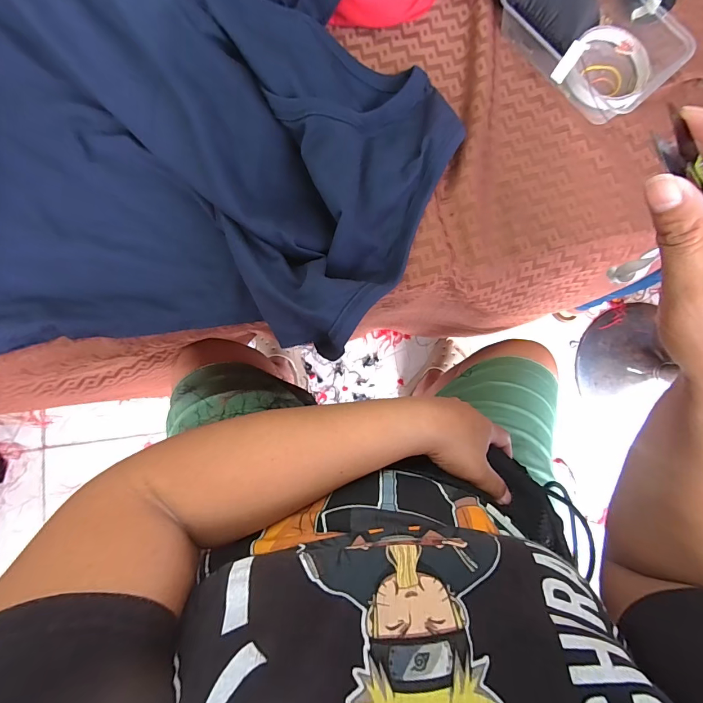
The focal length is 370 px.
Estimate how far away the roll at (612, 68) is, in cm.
38.0
